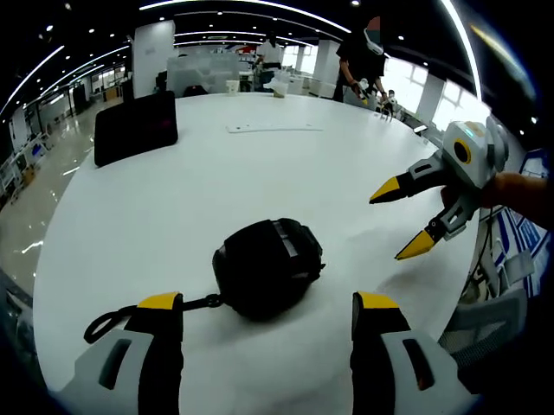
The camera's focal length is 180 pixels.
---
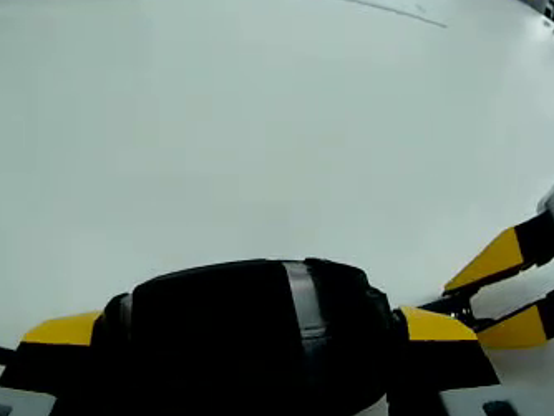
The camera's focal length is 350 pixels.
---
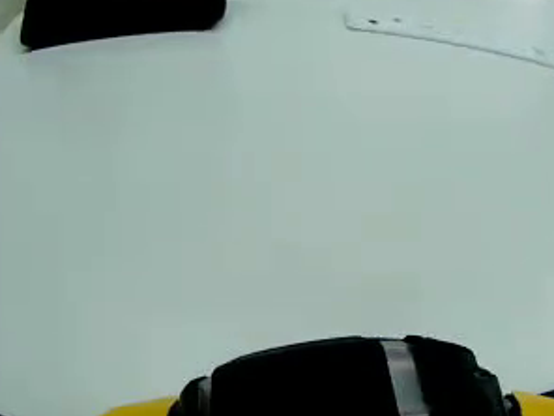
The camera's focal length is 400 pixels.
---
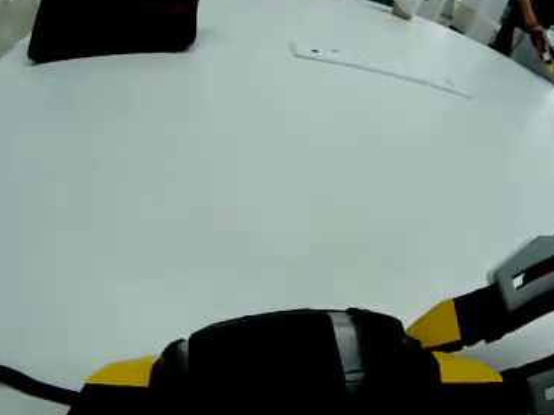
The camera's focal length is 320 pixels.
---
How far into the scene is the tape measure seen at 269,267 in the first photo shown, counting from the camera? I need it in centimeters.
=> Maybe 11.5cm.
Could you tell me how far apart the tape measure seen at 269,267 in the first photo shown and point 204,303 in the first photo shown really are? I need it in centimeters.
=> Somewhere around 9.5cm.
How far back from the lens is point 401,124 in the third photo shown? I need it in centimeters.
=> Depth: 27.4cm.
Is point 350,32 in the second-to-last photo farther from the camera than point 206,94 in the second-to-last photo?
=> Yes.
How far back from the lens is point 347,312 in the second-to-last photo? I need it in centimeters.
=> 17.6cm, roughly.
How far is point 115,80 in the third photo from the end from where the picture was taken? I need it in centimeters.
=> It's roughly 21.8cm from the lens.
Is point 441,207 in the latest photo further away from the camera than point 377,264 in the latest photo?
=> Yes.
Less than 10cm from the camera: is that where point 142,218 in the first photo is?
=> No.
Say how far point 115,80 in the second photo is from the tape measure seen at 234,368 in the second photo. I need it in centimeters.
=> They're about 22.0cm apart.
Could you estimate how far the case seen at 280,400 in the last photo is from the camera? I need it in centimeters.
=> It's about 6.5cm away.
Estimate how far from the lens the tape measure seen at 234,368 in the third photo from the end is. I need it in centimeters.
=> About 7.1cm from the camera.
